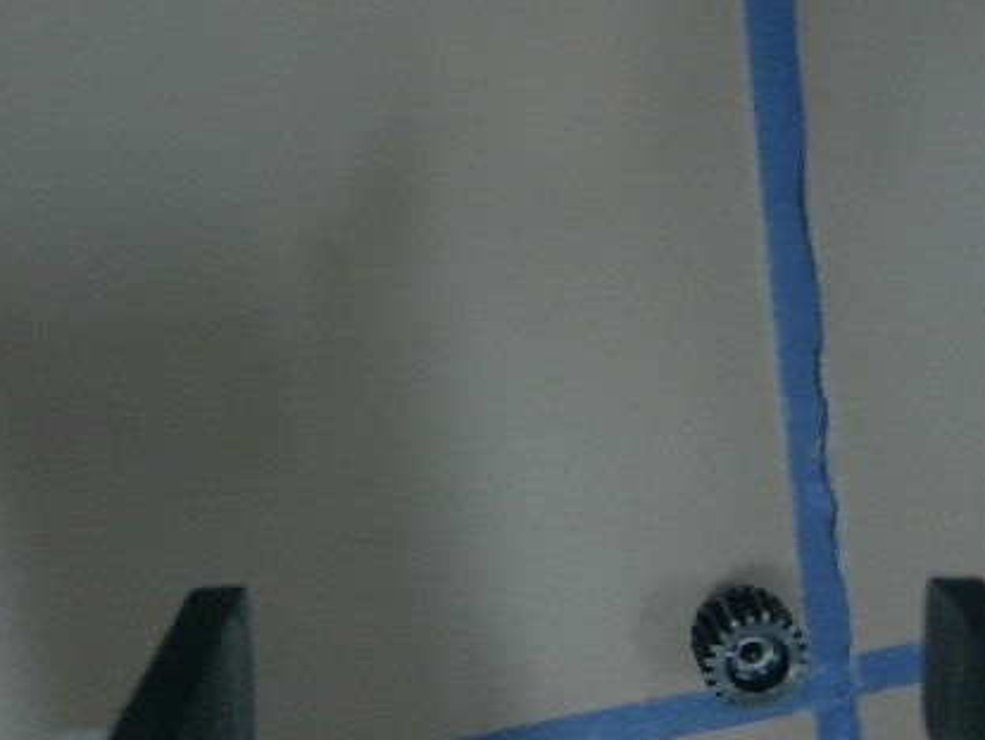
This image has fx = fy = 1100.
The left/right gap between the gripper fingers and the small black toothed bearing gear measures 40mm right.
The approach-axis offset between the TCP and the small black toothed bearing gear is 62mm.
The vertical component of the small black toothed bearing gear's offset from the gripper axis, in the wrist image, is 39mm down.
